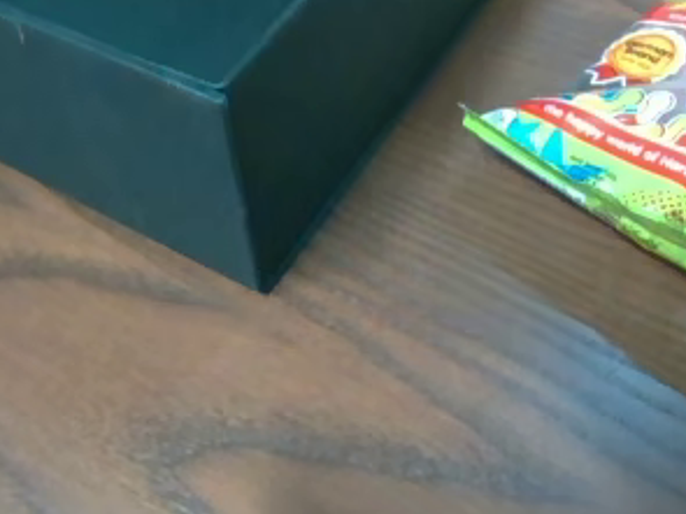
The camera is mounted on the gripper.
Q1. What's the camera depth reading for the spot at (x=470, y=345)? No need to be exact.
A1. about 22 centimeters

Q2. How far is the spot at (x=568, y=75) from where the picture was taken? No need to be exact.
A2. about 28 centimeters

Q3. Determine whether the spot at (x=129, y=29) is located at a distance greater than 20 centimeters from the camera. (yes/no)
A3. yes

